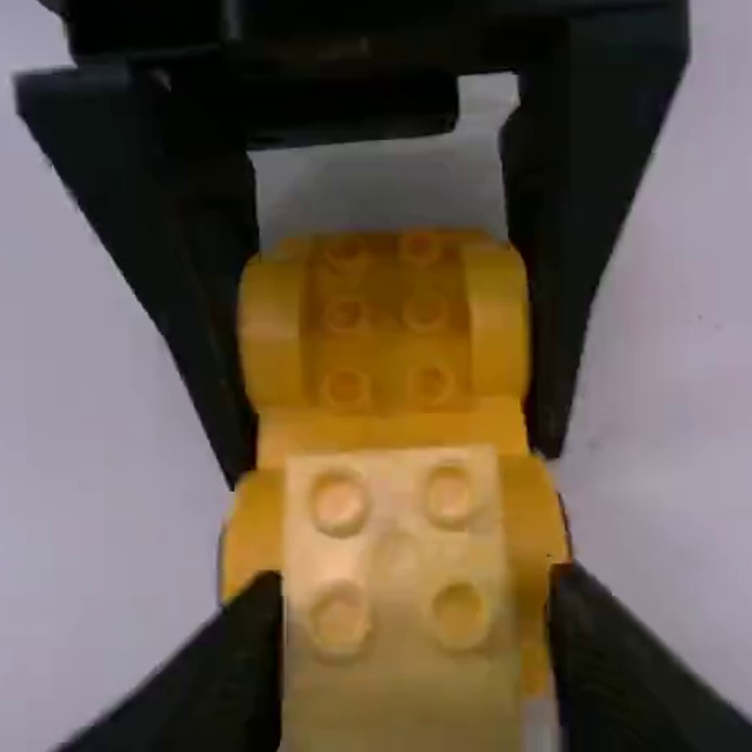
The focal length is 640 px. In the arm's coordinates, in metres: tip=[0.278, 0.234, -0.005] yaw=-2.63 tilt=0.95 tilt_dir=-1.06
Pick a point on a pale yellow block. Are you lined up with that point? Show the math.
Pale yellow block: pixel (393, 604)
Going straight down, the gripper lands at: (423, 602)
Gap right in the picture ≈ -0.004 m
Gap up in the picture ≈ -0.001 m
Picture right, in the arm's axes = (cos(yaw), sin(yaw)) = (cos(-2.63), sin(-2.63)) = (-0.872, -0.490)
Picture up, in the arm's axes = (-sin(yaw), cos(yaw)) = (0.490, -0.872)
Move = gap right × picture right + gap up × picture up = -0.004 × (-0.872, -0.490) + (-0.001) × (0.490, -0.872) = (0.003, 0.003) m
New position = tip + move = (0.278, 0.234) + (0.003, 0.003) = (0.281, 0.237) m
Length of the move = √(0.003² + 0.003²) = 0.004 m
Lined up (within 0.02 m)? 0.004 < 0.02, so yes
